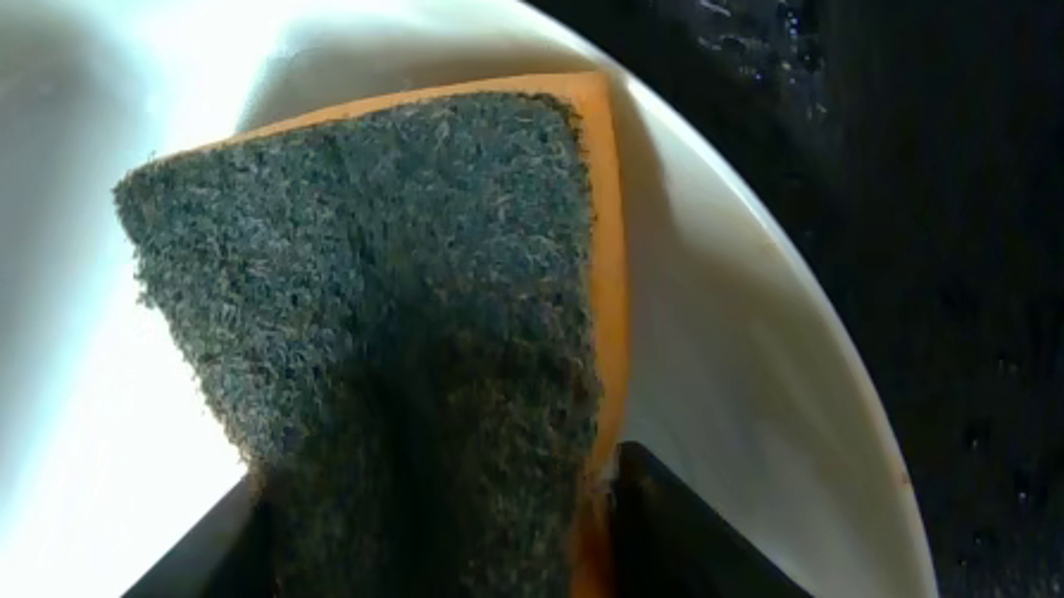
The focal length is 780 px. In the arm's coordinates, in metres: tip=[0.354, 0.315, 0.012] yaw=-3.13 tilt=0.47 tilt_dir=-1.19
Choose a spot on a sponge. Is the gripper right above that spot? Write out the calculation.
Sponge: pixel (389, 332)
Where the gripper would land: (429, 516)
Gap right in the image ≈ -0.002 m
Gap up in the image ≈ 0.024 m
Image right, in the arm's axes = (cos(yaw), sin(yaw)) = (cos(-3.13), sin(-3.13)) = (-1.000, -0.012)
Image up, in the arm's axes = (-sin(yaw), cos(yaw)) = (0.012, -1.000)
Move = gap right × image right + gap up × image up = -0.002 × (-1.000, -0.012) + 0.024 × (0.012, -1.000) = (0.002, -0.024) m
New position = tip + move = (0.354, 0.315) + (0.002, -0.024) = (0.356, 0.291) m
Distance to move = √(0.002² + (-0.024)²) = 0.024 m
Lined up (within 0.02 m)? 0.024 ≥ 0.02, so no
